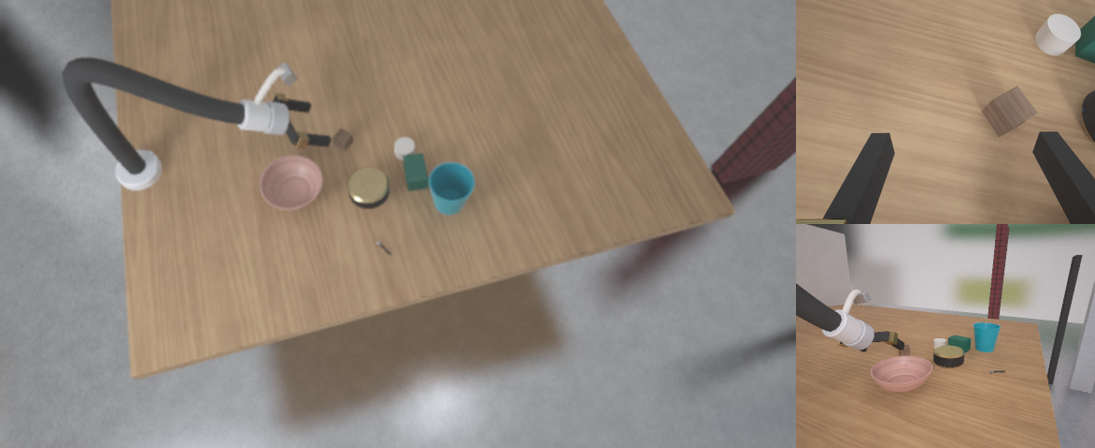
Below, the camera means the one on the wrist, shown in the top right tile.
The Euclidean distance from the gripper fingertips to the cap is 0.172 meters.
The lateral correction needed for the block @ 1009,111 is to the right.
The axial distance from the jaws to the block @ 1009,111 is 0.029 meters.
